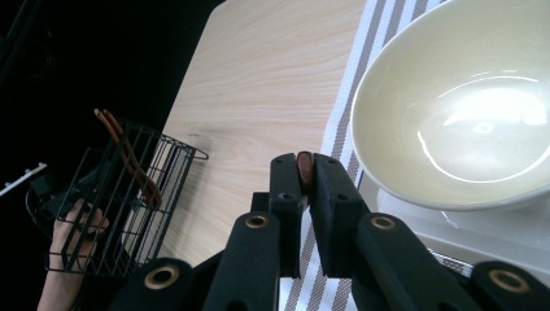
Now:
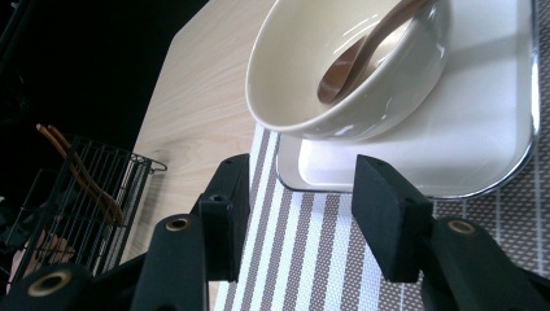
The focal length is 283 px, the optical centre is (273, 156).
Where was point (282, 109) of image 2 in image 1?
[386, 158]
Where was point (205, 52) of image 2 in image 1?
[255, 39]
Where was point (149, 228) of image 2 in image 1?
[187, 214]
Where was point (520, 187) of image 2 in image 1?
out of view
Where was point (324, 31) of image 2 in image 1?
[436, 75]
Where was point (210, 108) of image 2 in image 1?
[263, 106]
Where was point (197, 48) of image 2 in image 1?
[245, 32]
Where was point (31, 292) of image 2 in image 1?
on the gripper
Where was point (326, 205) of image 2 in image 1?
hidden
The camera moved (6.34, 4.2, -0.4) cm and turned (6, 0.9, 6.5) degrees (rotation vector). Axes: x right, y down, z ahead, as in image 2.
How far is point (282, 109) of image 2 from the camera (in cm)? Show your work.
Match in image 1: (386, 158)
Lens distortion: small
With the camera's turn undone = (386, 158) rotated by (-6, -0.9, -6.5) degrees = (382, 175)
Disparity in x = 382 − 282 = 100 px
Pixels from centre = 382 − 273 = 109 px
Depth = (focal length × move right − pixels from centre × move ahead) / disparity = (283 × 6.34 − 109 × (-0.4)) / 100 = (1794.22 − (-43.6)) / 100 = 1837.82 / 100 = 18.4 cm
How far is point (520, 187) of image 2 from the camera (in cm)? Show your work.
Match in image 1: out of view, so can't triangulate
Estimated depth ≈ 11.8 cm
